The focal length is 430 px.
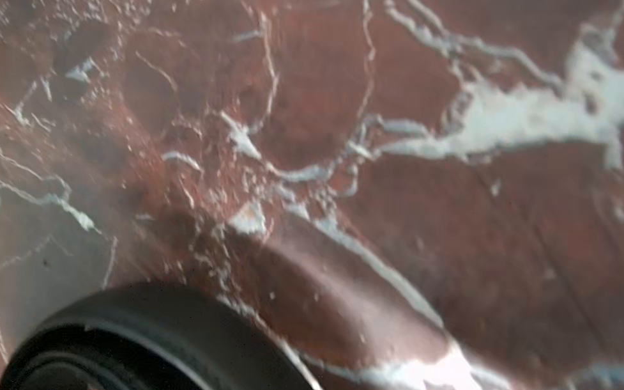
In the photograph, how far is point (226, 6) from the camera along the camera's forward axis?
14.0cm

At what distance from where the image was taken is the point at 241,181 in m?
0.143

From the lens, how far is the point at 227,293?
5.87 inches

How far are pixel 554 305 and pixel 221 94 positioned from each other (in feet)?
0.356

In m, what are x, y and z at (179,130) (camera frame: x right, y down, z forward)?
(-0.049, -0.022, 0.150)

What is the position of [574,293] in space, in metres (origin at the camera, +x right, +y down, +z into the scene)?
(0.061, 0.022, 0.117)

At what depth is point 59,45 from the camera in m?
0.165

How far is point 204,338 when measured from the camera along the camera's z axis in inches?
4.84

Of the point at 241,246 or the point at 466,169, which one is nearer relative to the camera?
the point at 466,169

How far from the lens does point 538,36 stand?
0.378ft

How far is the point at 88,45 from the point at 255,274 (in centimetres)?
10.8

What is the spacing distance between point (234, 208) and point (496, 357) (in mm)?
85

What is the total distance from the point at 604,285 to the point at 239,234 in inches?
3.83

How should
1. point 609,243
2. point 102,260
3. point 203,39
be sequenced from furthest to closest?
point 102,260 → point 203,39 → point 609,243

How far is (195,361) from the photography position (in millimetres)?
117

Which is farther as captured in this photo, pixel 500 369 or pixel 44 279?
pixel 44 279

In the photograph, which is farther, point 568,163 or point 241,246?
point 241,246

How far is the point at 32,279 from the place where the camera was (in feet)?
0.602

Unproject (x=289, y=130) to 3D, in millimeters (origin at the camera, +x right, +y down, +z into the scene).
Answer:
(-9, -19, 137)

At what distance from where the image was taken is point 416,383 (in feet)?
0.430

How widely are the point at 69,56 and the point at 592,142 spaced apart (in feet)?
0.579

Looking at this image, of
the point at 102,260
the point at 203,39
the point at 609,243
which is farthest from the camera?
the point at 102,260

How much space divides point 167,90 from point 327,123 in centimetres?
6.1
